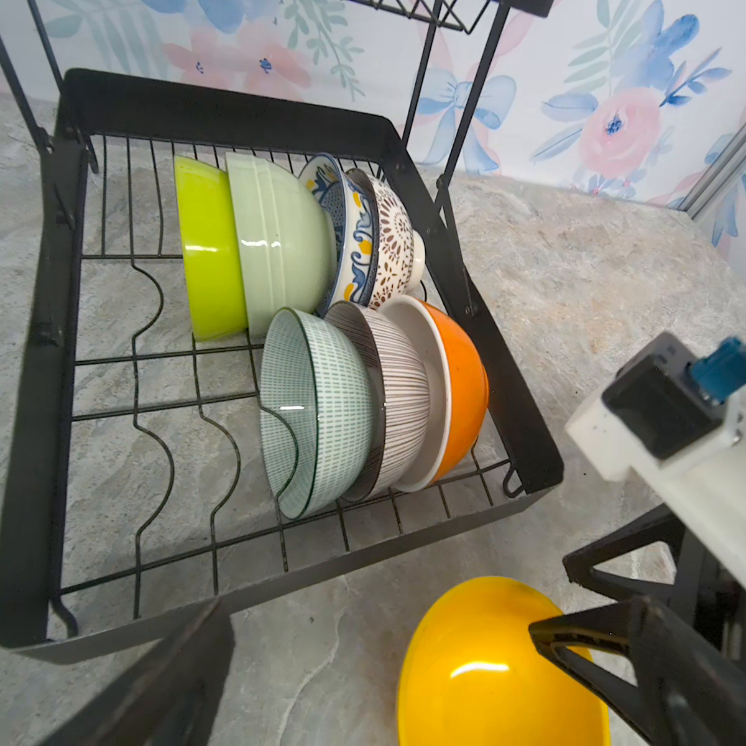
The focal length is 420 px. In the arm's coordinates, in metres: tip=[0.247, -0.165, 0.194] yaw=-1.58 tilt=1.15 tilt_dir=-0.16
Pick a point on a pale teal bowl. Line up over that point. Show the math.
Pale teal bowl: pixel (320, 439)
Going straight down, the gripper lands at: (335, 678)
Offset right in the picture ≈ -0.031 m
Offset up in the picture ≈ 0.078 m
Picture right, in the arm's axes = (cos(yaw), sin(yaw)) = (cos(-1.58), sin(-1.58)) = (-0.009, -1.000)
Picture up, in the arm's axes = (-sin(yaw), cos(yaw)) = (1.000, -0.009)
Move = offset right × picture right + offset up × picture up = -0.031 × (-0.009, -1.000) + 0.078 × (1.000, -0.009) = (0.078, 0.030) m
Goal = tip + move = (0.247, -0.165) + (0.078, 0.030) = (0.325, -0.135) m
Distance to move = √(0.078² + 0.030²) = 0.084 m
Lined up to begin with (within 0.02 m)? 0.084 ≥ 0.02, so no
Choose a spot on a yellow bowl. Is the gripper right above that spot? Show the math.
Yellow bowl: pixel (204, 190)
Going straight down, the gripper lands at: (335, 678)
Offset right in the picture ≈ -0.118 m
Offset up in the picture ≈ 0.204 m
Picture right, in the arm's axes = (cos(yaw), sin(yaw)) = (cos(-1.58), sin(-1.58)) = (-0.009, -1.000)
Picture up, in the arm's axes = (-sin(yaw), cos(yaw)) = (1.000, -0.009)
Move = offset right × picture right + offset up × picture up = -0.118 × (-0.009, -1.000) + 0.204 × (1.000, -0.009) = (0.205, 0.116) m
Goal = tip + move = (0.247, -0.165) + (0.205, 0.116) = (0.452, -0.049) m
Distance to move = √(0.205² + 0.116²) = 0.236 m
Lined up (within 0.02 m)? 0.236 ≥ 0.02, so no
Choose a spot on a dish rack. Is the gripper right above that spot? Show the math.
Dish rack: pixel (158, 444)
Going straight down, the gripper lands at: (335, 678)
Offset right in the picture ≈ -0.127 m
Offset up in the picture ≈ 0.112 m
Picture right, in the arm's axes = (cos(yaw), sin(yaw)) = (cos(-1.58), sin(-1.58)) = (-0.009, -1.000)
Picture up, in the arm's axes = (-sin(yaw), cos(yaw)) = (1.000, -0.009)
Move = offset right × picture right + offset up × picture up = -0.127 × (-0.009, -1.000) + 0.112 × (1.000, -0.009) = (0.113, 0.126) m
Goal = tip + move = (0.247, -0.165) + (0.113, 0.126) = (0.360, -0.039) m
Distance to move = √(0.113² + 0.126²) = 0.169 m
Lined up (within 0.02 m)? 0.169 ≥ 0.02, so no
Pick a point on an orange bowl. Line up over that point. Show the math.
Orange bowl: pixel (469, 377)
Going straight down, the gripper lands at: (335, 678)
Offset right in the picture ≈ 0.042 m
Offset up in the picture ≈ 0.124 m
Picture right, in the arm's axes = (cos(yaw), sin(yaw)) = (cos(-1.58), sin(-1.58)) = (-0.009, -1.000)
Picture up, in the arm's axes = (-sin(yaw), cos(yaw)) = (1.000, -0.009)
Move = offset right × picture right + offset up × picture up = 0.042 × (-0.009, -1.000) + 0.124 × (1.000, -0.009) = (0.124, -0.043) m
Goal = tip + move = (0.247, -0.165) + (0.124, -0.043) = (0.371, -0.208) m
Distance to move = √(0.124² + (-0.043)²) = 0.131 m
Lined up to begin with (within 0.02 m)? 0.131 ≥ 0.02, so no
